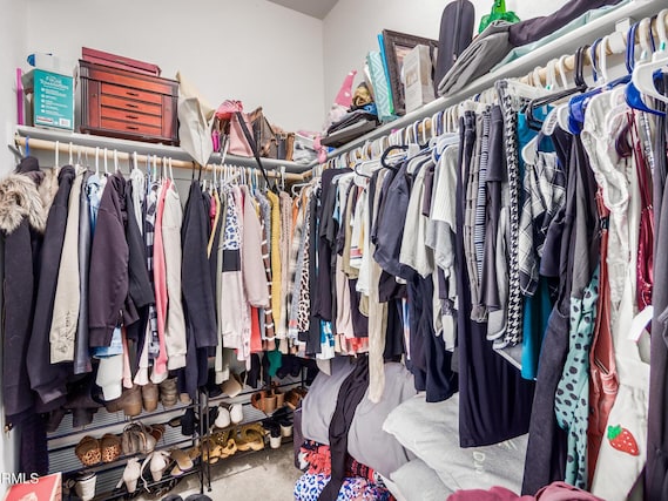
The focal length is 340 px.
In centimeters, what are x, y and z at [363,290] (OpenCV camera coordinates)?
(11, 16, 134)

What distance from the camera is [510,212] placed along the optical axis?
2.76ft

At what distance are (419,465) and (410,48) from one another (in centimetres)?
196

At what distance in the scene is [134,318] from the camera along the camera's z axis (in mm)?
1455

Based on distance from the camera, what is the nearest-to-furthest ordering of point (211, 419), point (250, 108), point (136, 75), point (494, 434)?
1. point (494, 434)
2. point (136, 75)
3. point (211, 419)
4. point (250, 108)

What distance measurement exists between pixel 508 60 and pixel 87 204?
1770mm

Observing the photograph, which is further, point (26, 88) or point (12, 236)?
point (26, 88)

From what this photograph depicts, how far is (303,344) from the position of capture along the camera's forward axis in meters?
1.81

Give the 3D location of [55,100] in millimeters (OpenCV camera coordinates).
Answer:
(-1334, -720, 1607)

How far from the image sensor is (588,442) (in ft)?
2.48

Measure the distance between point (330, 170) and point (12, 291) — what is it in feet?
4.58

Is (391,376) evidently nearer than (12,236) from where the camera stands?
No

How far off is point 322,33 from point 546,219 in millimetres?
2887

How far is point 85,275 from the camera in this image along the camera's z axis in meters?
1.40

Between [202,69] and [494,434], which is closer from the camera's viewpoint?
[494,434]

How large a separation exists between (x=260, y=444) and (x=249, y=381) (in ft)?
1.32

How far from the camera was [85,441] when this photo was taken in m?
1.85

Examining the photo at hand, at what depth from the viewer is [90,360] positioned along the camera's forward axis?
55.4 inches

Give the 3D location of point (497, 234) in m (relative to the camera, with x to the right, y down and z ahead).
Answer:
(0.41, -0.04, 0.86)

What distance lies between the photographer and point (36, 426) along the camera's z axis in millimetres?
1468

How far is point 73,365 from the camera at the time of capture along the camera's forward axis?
1385 mm

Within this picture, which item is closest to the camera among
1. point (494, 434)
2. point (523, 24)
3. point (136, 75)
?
point (494, 434)

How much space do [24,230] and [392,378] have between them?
1.70 m
